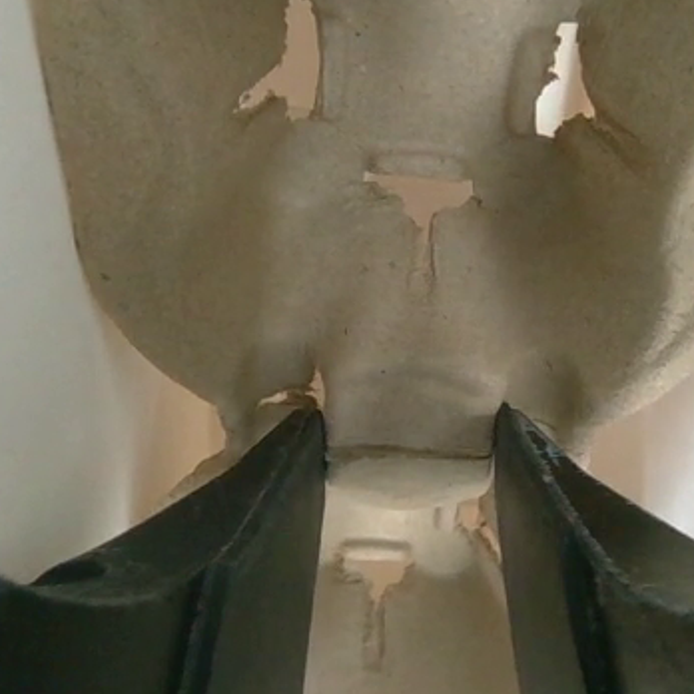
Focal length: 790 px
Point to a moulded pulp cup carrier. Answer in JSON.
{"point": [451, 140]}
